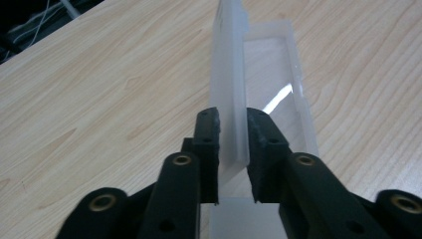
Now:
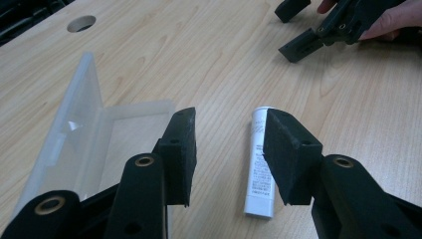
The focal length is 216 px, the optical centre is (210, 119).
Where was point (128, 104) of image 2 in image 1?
[297, 42]
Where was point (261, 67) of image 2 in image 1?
out of view
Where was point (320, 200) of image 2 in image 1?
on the gripper
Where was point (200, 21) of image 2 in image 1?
out of view
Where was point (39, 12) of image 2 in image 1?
out of view
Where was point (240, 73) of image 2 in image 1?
out of view
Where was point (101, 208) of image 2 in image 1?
on the gripper
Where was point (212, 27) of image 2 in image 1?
out of view
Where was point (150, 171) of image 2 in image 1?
on the gripper
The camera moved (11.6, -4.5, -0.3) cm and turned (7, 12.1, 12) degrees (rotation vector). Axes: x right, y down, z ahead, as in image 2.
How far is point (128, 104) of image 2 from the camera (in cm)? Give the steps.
In image 1: (297, 42)
Lens distortion: small
Corrected for the turn = (297, 42) rotated by (-7, -12.1, -12) degrees = (232, 63)
Parallax in x = 232 - 128 = 104 px
Pixels from centre = 232 - 210 = 22 px
Depth = (focal length * move right - pixels from centre * move ahead) / parallax = (216 * 11.6 - 22 * (-0.3)) / 104 = (2505.6 - (-6.6)) / 104 = 2512.2 / 104 = 24.2 cm
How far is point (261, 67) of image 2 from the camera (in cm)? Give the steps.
In image 1: out of view, so can't triangulate
Depth: about 24.9 cm
